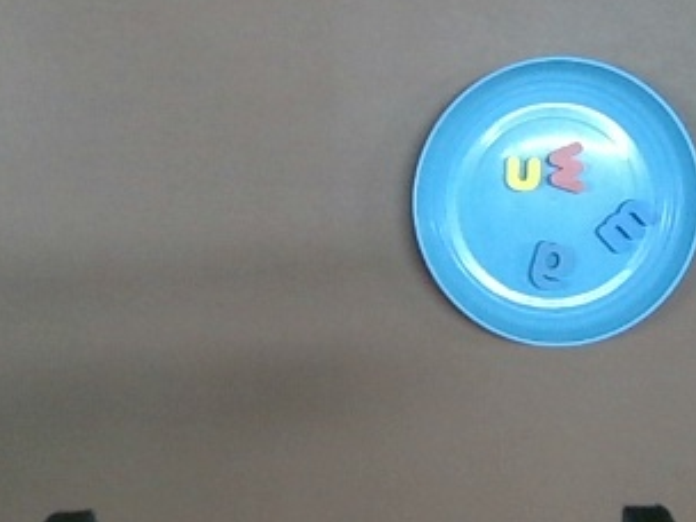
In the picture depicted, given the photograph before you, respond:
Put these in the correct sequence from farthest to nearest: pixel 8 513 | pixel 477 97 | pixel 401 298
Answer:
pixel 8 513
pixel 401 298
pixel 477 97

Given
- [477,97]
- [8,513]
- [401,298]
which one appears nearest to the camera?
[477,97]

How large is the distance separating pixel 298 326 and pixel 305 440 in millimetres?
84

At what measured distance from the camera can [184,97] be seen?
63.2cm

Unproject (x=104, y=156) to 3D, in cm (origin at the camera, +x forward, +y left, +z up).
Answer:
(64.4, 17.3, 7.5)

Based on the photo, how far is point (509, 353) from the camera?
24.84 inches

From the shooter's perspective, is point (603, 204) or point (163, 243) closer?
point (603, 204)

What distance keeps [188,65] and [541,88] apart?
0.814ft

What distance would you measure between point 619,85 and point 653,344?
185mm

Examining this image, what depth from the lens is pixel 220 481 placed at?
666 millimetres

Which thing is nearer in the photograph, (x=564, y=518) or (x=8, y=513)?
(x=564, y=518)

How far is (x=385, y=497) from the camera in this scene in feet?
2.146

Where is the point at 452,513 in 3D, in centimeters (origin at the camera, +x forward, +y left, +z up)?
(65.0, -7.6, -18.2)

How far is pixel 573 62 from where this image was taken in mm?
581

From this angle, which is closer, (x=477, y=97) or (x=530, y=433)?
(x=477, y=97)

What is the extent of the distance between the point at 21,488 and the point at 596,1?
0.544 meters

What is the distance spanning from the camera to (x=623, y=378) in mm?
624

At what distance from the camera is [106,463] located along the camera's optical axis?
2.207 feet

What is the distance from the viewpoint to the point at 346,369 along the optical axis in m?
0.645

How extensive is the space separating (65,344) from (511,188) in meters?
0.340

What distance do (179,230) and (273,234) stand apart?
6.7 cm

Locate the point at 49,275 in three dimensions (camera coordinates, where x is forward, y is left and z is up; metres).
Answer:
(0.659, 0.214, -0.010)

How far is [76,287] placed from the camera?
0.658 metres
